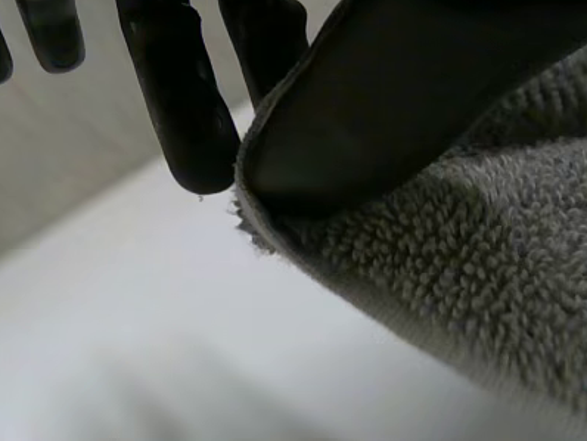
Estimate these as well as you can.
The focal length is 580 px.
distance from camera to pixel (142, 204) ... 54.6 cm
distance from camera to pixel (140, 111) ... 62.6 cm
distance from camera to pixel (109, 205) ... 57.6 cm
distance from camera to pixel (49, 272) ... 49.1 cm
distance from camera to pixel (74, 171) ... 59.3 cm
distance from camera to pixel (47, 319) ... 41.5 cm
